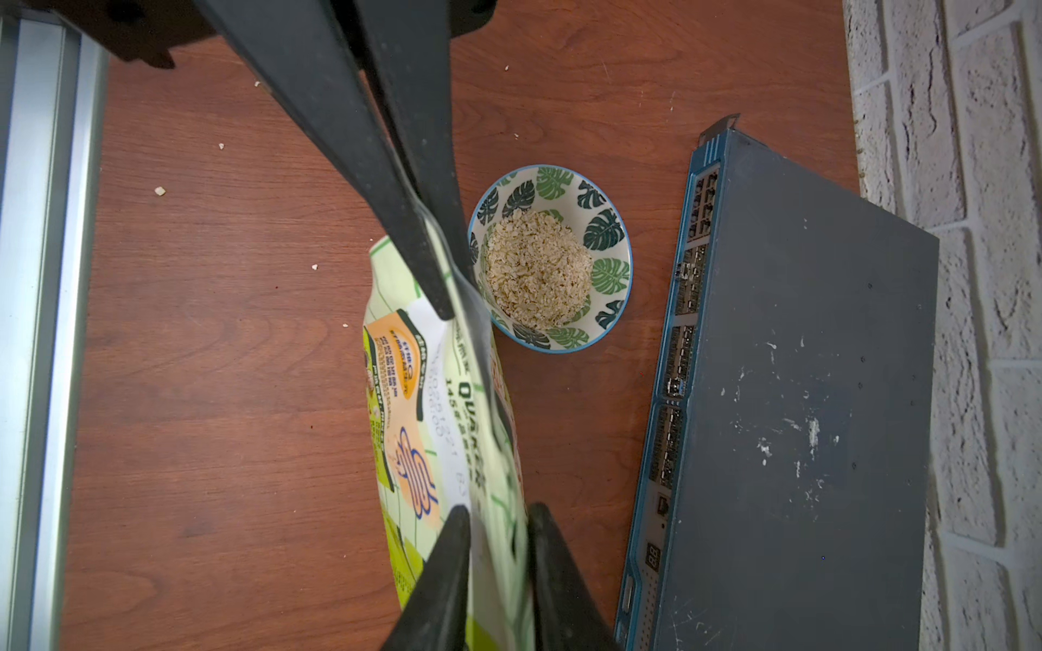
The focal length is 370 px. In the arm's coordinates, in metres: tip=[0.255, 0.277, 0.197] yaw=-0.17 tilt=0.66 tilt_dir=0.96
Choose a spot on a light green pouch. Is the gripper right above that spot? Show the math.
Light green pouch: pixel (428, 428)
Going straight down, the gripper lands at: (505, 528)
Gap right in the picture ≈ -0.018 m
Gap up in the picture ≈ 0.020 m
Picture right, in the arm's axes = (cos(yaw), sin(yaw)) = (cos(-0.17), sin(-0.17)) = (0.986, -0.169)
Picture up, in the arm's axes = (-sin(yaw), cos(yaw)) = (0.169, 0.986)
Move = gap right × picture right + gap up × picture up = -0.018 × (0.986, -0.169) + 0.020 × (0.169, 0.986) = (-0.014, 0.023) m
New position = tip + move = (0.255, 0.277) + (-0.014, 0.023) = (0.241, 0.300) m
Length of the move = √((-0.014)² + 0.023²) = 0.027 m
Lined up (within 0.02 m)? 0.027 ≥ 0.02, so no
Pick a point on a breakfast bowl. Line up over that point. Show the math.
Breakfast bowl: pixel (606, 227)
Going straight down, the gripper lands at: (505, 528)
Gap right in the picture ≈ 0.123 m
Gap up in the picture ≈ 0.138 m
Picture right, in the arm's axes = (cos(yaw), sin(yaw)) = (cos(-0.17), sin(-0.17)) = (0.986, -0.169)
Picture up, in the arm's axes = (-sin(yaw), cos(yaw)) = (0.169, 0.986)
Move = gap right × picture right + gap up × picture up = 0.123 × (0.986, -0.169) + 0.138 × (0.169, 0.986) = (0.145, 0.115) m
New position = tip + move = (0.255, 0.277) + (0.145, 0.115) = (0.400, 0.392) m
Length of the move = √(0.145² + 0.115²) = 0.185 m
Lined up to begin with (within 0.02 m)? 0.185 ≥ 0.02, so no
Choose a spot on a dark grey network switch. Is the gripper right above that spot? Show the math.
Dark grey network switch: pixel (801, 395)
Going straight down, the gripper lands at: (505, 528)
Gap right in the picture ≈ 0.324 m
Gap up in the picture ≈ 0.018 m
Picture right, in the arm's axes = (cos(yaw), sin(yaw)) = (cos(-0.17), sin(-0.17)) = (0.986, -0.169)
Picture up, in the arm's axes = (-sin(yaw), cos(yaw)) = (0.169, 0.986)
Move = gap right × picture right + gap up × picture up = 0.324 × (0.986, -0.169) + 0.018 × (0.169, 0.986) = (0.323, -0.037) m
New position = tip + move = (0.255, 0.277) + (0.323, -0.037) = (0.578, 0.240) m
Length of the move = √(0.323² + (-0.037)²) = 0.325 m
Lined up (within 0.02 m)? 0.325 ≥ 0.02, so no
